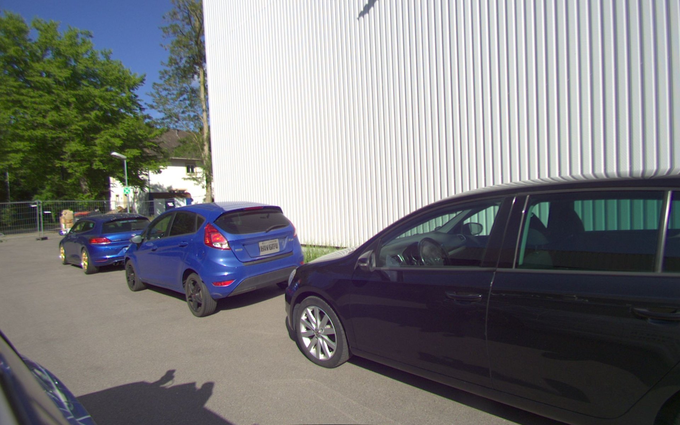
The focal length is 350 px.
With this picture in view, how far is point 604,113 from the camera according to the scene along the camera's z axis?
17.1 ft

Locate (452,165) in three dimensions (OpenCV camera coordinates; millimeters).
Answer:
(2302, -870, 6912)

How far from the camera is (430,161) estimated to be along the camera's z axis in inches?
284

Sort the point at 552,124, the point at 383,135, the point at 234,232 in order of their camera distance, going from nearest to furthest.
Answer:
1. the point at 234,232
2. the point at 552,124
3. the point at 383,135

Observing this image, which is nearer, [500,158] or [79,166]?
[500,158]

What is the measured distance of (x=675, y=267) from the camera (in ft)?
4.92

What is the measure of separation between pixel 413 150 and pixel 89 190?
2789 centimetres

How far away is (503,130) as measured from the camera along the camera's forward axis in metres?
6.25

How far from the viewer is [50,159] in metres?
27.0

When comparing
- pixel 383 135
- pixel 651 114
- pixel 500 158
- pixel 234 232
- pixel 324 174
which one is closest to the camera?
pixel 234 232

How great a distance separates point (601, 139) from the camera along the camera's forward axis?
5292 mm

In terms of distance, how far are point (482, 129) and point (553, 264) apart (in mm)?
4165

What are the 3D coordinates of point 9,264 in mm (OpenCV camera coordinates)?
(-10334, 1636, 11209)

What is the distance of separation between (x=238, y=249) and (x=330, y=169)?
5.11m

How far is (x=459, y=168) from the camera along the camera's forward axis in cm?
682

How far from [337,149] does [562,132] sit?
194 inches

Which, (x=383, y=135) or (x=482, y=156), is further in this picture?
(x=383, y=135)

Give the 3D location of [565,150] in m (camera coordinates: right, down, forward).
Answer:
(3.64, -0.93, 5.59)

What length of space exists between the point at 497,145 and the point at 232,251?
15.9 ft

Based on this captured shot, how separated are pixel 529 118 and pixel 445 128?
1505mm

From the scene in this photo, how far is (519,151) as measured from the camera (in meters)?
6.09

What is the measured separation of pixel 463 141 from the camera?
6.74 m

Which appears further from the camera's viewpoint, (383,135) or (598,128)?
(383,135)
